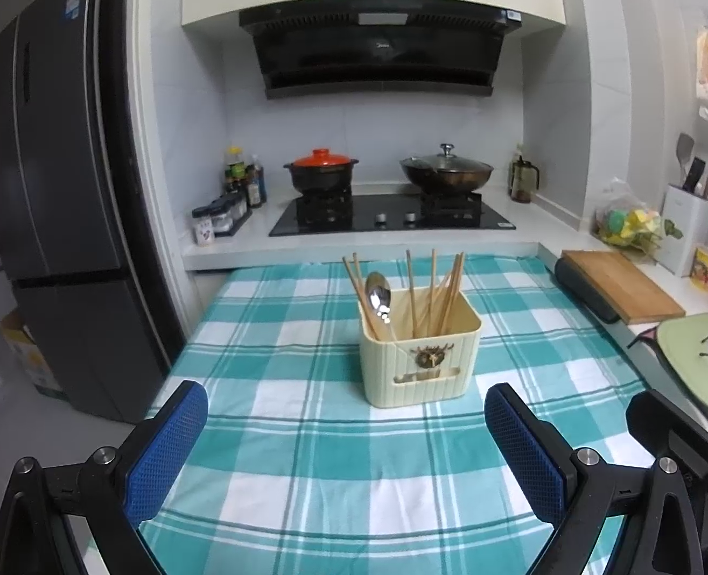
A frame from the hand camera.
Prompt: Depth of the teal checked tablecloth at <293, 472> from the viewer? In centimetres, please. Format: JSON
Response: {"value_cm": 36.0}

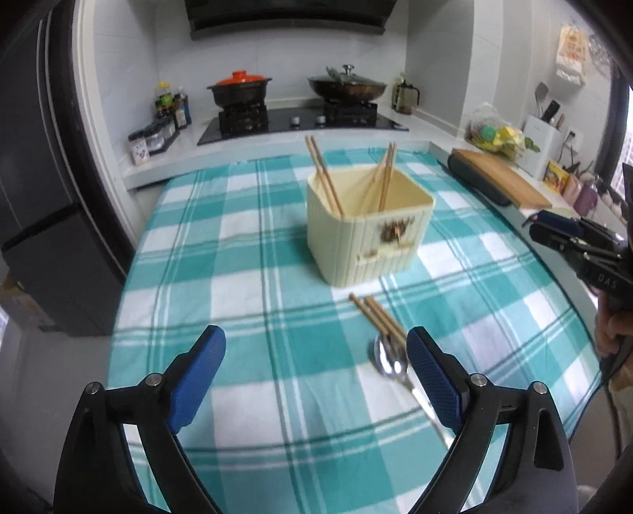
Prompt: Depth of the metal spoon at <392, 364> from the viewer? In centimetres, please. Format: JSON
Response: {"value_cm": 25.4}

